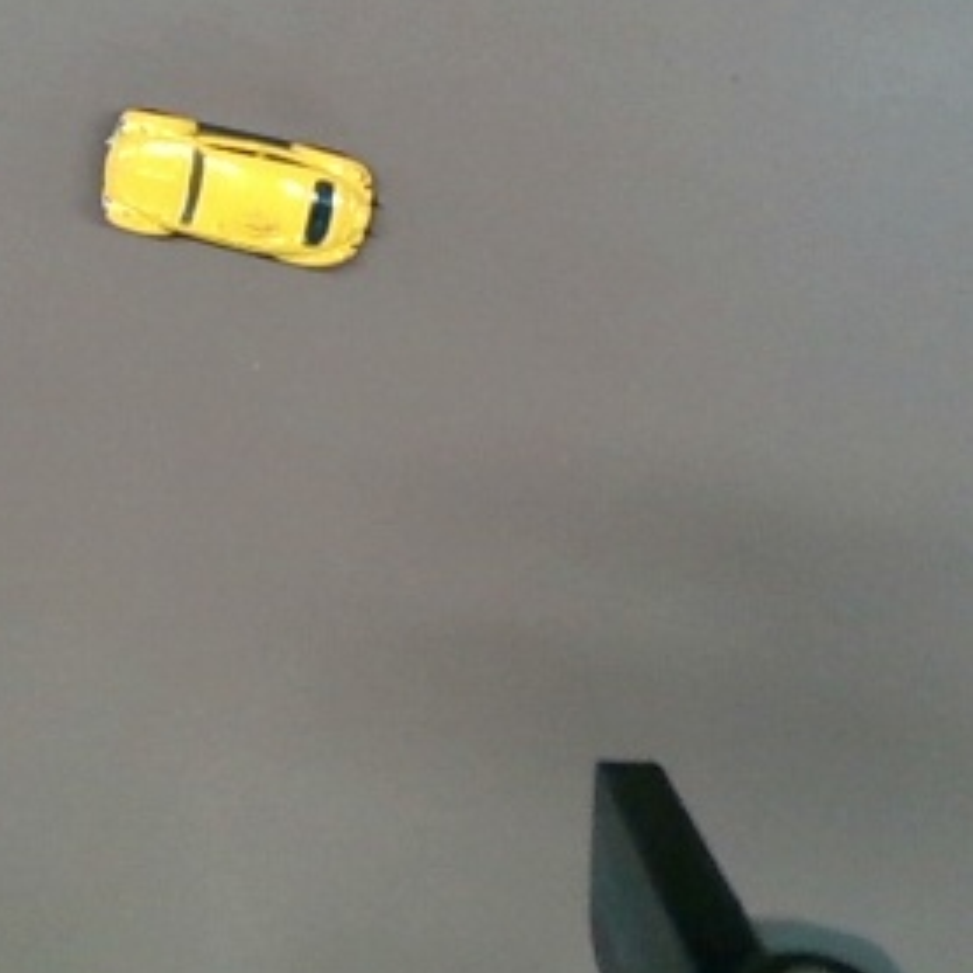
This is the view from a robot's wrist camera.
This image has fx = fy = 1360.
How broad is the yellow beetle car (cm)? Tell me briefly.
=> The yellow beetle car: about 4.5 centimetres.
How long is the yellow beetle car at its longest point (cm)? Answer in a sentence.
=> I make the yellow beetle car about 10.5 centimetres.
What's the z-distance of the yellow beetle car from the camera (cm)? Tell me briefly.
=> 52.2 centimetres, roughly.
